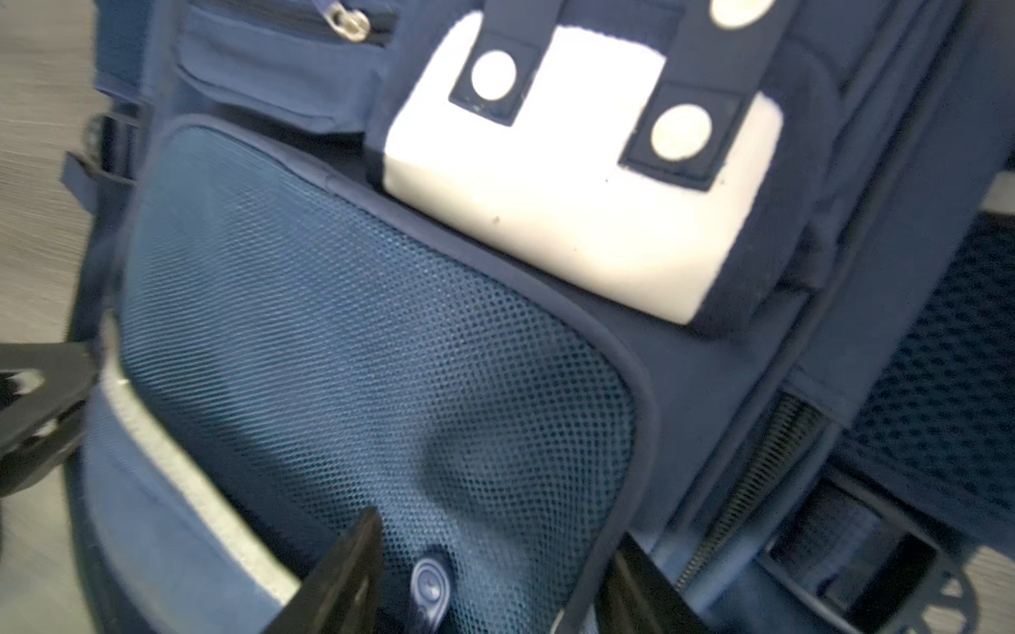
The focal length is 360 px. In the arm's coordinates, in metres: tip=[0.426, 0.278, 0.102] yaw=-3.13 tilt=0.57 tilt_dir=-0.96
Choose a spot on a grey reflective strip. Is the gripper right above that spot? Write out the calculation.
Grey reflective strip: pixel (238, 540)
Going straight down, the gripper lands at: (496, 521)
Error right in the image: about -0.081 m
Error up in the image: about -0.016 m
Image right, in the arm's axes = (cos(yaw), sin(yaw)) = (cos(-3.13), sin(-3.13)) = (-1.000, -0.012)
Image up, in the arm's axes = (-sin(yaw), cos(yaw)) = (0.012, -1.000)
Move = error right * image right + error up * image up = -0.081 * (-1.000, -0.012) + (-0.016) * (0.012, -1.000) = (0.081, 0.017) m
New position = tip + move = (0.426, 0.278) + (0.081, 0.017) = (0.507, 0.295) m
Length of the move = sqrt(0.081^2 + 0.017^2) = 0.083 m
Lined up (within 0.02 m)? 0.083 >= 0.02, so no
